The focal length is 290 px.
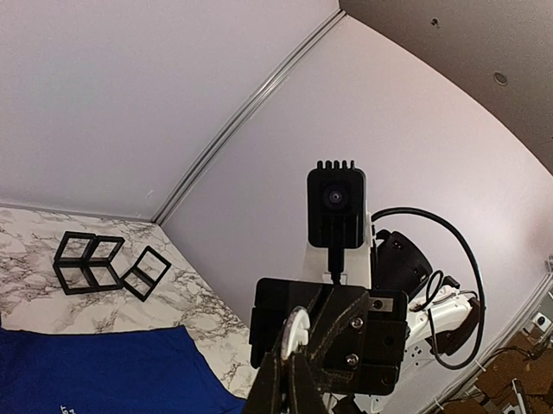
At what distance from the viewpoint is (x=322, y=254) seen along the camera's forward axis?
18.9cm

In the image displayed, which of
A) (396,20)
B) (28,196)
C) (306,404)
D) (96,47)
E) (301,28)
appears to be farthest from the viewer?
(396,20)

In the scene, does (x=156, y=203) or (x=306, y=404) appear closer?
(x=306, y=404)

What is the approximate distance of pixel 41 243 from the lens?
0.416 metres

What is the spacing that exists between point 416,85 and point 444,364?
733 mm

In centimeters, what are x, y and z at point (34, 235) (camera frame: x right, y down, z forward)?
(-47.2, 4.3, 41.7)

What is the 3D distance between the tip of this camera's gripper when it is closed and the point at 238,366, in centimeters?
58.1

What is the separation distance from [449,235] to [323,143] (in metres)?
0.434

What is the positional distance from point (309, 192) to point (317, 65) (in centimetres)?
80.3

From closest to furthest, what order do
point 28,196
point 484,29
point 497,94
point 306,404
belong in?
point 306,404, point 28,196, point 484,29, point 497,94

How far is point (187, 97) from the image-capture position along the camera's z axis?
668 millimetres

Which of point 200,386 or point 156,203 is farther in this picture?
point 156,203

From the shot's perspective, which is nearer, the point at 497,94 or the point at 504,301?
the point at 504,301

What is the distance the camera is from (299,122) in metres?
0.833

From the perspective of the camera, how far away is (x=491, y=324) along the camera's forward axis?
625mm

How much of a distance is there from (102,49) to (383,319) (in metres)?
0.588

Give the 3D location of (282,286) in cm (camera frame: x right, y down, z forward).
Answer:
(0.0, 4.6, 17.8)

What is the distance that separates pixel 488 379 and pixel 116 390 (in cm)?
88.4

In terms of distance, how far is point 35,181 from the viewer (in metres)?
0.457

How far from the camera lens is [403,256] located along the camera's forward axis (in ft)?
0.785

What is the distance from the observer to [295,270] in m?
0.794

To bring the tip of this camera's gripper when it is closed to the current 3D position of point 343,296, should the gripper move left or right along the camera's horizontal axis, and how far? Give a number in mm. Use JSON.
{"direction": "right", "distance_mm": 32}

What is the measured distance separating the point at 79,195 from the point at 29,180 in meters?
0.151

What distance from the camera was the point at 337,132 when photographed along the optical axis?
31.51 inches

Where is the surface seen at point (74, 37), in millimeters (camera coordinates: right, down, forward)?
(-352, -298, 346)

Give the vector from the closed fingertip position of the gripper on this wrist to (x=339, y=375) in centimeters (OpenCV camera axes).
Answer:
(2.8, 3.0, 3.8)

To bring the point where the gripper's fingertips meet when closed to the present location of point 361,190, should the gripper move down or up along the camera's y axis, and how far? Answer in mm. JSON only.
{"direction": "up", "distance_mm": 66}
